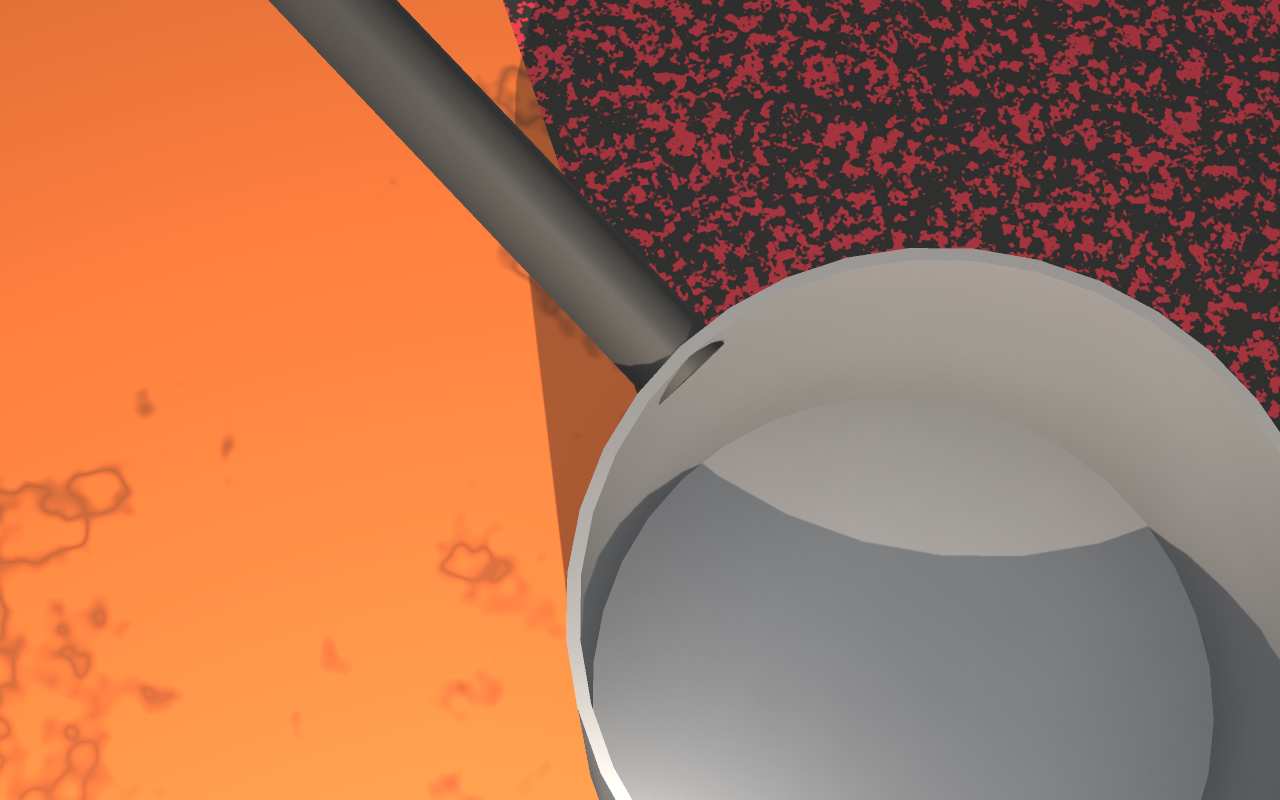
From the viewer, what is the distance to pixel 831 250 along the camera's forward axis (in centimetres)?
61.7

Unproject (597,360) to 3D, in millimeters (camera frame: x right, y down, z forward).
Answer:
(-11, -11, 606)

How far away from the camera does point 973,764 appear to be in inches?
22.39

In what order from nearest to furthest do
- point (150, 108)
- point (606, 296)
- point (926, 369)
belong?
point (606, 296) → point (926, 369) → point (150, 108)

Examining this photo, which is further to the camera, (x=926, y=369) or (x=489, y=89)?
(x=489, y=89)

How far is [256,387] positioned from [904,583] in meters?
0.180

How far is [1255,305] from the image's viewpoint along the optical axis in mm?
614

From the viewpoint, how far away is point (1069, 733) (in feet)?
1.876

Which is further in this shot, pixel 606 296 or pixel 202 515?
pixel 202 515

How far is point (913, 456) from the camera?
0.595 metres

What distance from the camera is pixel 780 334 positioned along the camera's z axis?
0.536 metres

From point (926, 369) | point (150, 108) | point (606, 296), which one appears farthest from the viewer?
point (150, 108)

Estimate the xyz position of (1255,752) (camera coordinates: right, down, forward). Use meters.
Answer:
(0.145, 0.083, 0.531)

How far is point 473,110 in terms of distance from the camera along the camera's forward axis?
0.510 metres

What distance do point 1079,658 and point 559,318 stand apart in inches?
6.47

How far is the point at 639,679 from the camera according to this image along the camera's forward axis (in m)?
0.574

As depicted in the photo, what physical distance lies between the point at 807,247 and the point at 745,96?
4.9cm

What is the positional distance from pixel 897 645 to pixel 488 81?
0.640 ft

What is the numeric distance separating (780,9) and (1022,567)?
6.88 inches

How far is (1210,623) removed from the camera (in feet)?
1.877

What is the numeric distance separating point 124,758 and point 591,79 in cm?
22.4

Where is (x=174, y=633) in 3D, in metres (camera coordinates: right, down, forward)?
(-0.120, 0.060, 0.580)
